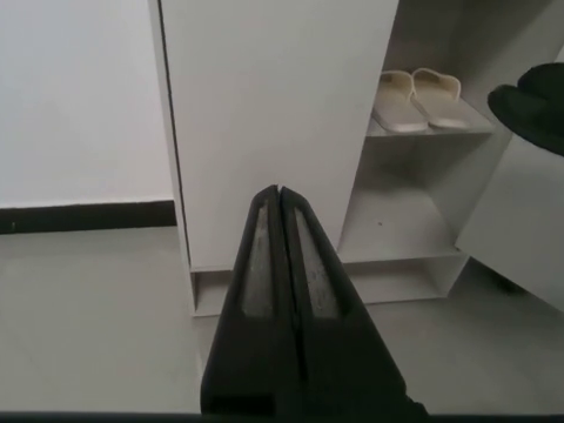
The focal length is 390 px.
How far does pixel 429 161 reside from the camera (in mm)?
823

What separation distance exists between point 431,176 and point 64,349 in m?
0.782

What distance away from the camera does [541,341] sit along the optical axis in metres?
0.776

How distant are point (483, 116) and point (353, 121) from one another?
0.282 meters

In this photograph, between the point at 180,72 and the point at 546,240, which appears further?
the point at 546,240

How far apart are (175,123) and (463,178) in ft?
1.745

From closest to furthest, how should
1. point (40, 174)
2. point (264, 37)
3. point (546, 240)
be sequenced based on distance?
point (264, 37), point (546, 240), point (40, 174)

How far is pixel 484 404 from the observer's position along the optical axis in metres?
0.672

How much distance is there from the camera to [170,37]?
15.77 inches

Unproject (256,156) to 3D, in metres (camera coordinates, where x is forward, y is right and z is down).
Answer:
(0.518, -0.035, -0.073)

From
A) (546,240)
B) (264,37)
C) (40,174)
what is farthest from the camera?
(40,174)

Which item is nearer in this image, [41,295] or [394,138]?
[41,295]

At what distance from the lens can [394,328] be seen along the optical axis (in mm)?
752

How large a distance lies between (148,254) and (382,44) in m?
0.613

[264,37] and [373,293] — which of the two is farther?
[373,293]

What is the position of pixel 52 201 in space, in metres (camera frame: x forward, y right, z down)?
(0.796, -0.502, -0.022)

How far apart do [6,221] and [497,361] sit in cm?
103.4

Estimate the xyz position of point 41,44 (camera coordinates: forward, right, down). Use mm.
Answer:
(608, -401, -280)

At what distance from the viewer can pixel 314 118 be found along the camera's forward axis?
0.499 metres

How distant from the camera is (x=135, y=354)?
65.7 cm

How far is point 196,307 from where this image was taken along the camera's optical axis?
0.707 meters

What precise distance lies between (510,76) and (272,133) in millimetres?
387

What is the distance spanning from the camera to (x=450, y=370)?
70.4 cm
